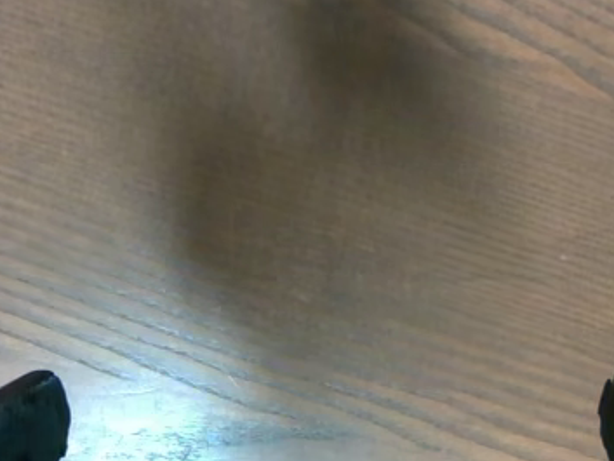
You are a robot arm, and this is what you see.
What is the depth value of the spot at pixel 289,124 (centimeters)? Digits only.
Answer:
25.2
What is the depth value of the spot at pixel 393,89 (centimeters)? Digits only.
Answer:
26.0
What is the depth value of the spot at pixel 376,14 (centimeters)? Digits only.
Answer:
26.2
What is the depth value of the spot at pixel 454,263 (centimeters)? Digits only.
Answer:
25.6
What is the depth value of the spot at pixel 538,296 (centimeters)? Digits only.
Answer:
26.0
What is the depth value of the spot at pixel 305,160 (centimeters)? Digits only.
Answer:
25.2
